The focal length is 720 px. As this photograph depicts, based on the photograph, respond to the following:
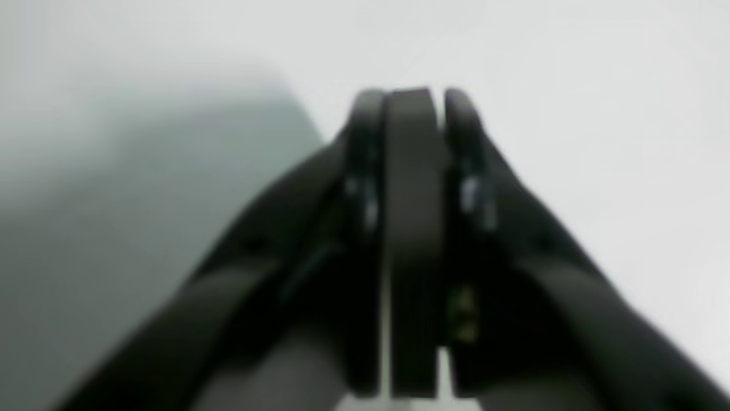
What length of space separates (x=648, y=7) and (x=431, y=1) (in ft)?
0.151

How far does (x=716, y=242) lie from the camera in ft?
0.459

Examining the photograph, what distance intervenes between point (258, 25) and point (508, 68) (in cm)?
5.5

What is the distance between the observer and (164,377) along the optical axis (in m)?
0.068

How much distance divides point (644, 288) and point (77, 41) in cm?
13.0

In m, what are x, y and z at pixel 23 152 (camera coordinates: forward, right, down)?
(0.157, -0.073, -0.012)

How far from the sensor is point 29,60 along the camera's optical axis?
15.8 centimetres

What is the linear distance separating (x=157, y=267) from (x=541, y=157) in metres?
0.082

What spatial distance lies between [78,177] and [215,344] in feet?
0.320

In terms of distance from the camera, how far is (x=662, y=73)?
5.67 inches

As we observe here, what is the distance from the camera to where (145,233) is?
0.152 m

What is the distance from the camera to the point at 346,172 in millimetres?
95

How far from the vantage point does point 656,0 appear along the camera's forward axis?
0.145 metres

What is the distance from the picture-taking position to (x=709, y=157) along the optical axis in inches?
5.58

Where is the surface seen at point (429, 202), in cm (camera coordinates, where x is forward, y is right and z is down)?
(9.4, 0.9, -0.1)

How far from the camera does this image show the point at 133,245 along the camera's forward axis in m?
0.152

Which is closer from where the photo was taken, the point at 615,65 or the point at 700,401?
the point at 700,401

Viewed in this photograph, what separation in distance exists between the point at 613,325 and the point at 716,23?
0.100 m

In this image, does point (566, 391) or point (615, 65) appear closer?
point (566, 391)

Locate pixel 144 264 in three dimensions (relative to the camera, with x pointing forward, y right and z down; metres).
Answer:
(0.152, -0.045, 0.012)
